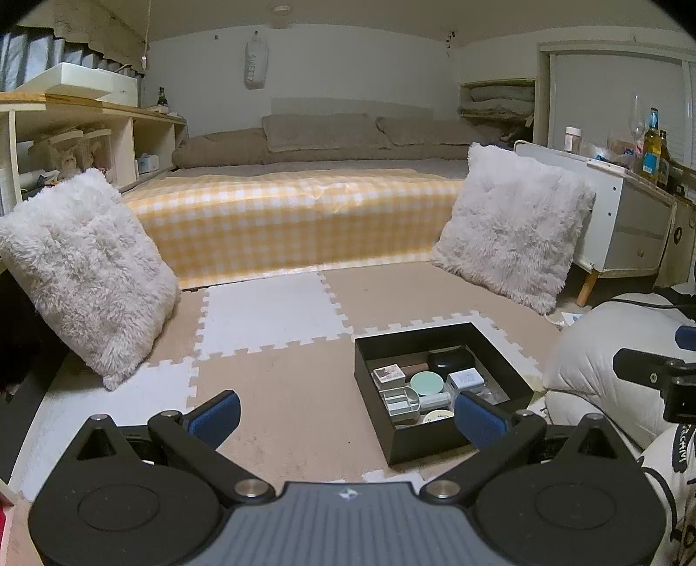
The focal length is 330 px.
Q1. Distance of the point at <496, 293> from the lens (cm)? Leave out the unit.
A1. 73.2

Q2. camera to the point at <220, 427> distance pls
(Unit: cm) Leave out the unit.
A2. 11.5

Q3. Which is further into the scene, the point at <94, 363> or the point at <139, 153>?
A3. point at <139, 153>

